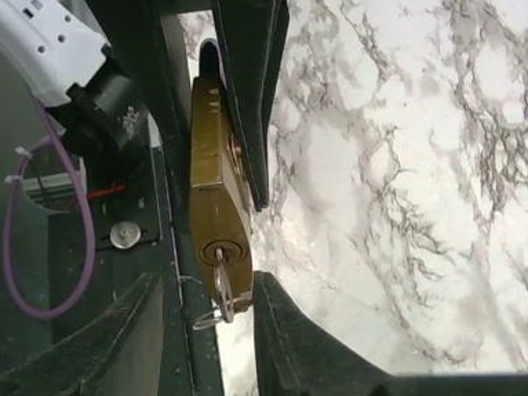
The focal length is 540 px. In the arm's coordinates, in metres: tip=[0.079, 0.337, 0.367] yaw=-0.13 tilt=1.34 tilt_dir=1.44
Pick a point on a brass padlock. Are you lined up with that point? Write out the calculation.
Brass padlock: pixel (215, 174)
Spot straight below the gripper: (213, 307)
Gap right in the picture ~ 0.003 m
Gap up in the picture ~ 0.025 m
Picture right, in the arm's axes = (cos(yaw), sin(yaw)) = (cos(-0.13), sin(-0.13)) = (0.992, -0.130)
Picture up, in the arm's axes = (-sin(yaw), cos(yaw)) = (0.130, 0.992)
Move = gap right * picture right + gap up * picture up = 0.003 * (0.992, -0.130) + 0.025 * (0.130, 0.992) = (0.006, 0.024) m
Goal = tip + move = (0.079, 0.337) + (0.006, 0.024) = (0.085, 0.361) m
Length of the move = sqrt(0.006**2 + 0.024**2) = 0.025 m
Lined up (within 0.02 m)? 0.025 >= 0.02, so no
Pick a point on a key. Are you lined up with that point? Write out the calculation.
Key: pixel (219, 289)
Spot straight below the gripper: (213, 307)
Gap right in the picture ~ 0.002 m
Gap up in the picture ~ 0.005 m
Picture right, in the arm's axes = (cos(yaw), sin(yaw)) = (cos(-0.13), sin(-0.13)) = (0.992, -0.130)
Picture up, in the arm's axes = (-sin(yaw), cos(yaw)) = (0.130, 0.992)
Move = gap right * picture right + gap up * picture up = 0.002 * (0.992, -0.130) + 0.005 * (0.130, 0.992) = (0.003, 0.005) m
Goal = tip + move = (0.079, 0.337) + (0.003, 0.005) = (0.082, 0.342) m
Length of the move = sqrt(0.003**2 + 0.005**2) = 0.006 m
Lined up (within 0.02 m)? 0.006 < 0.02, so yes
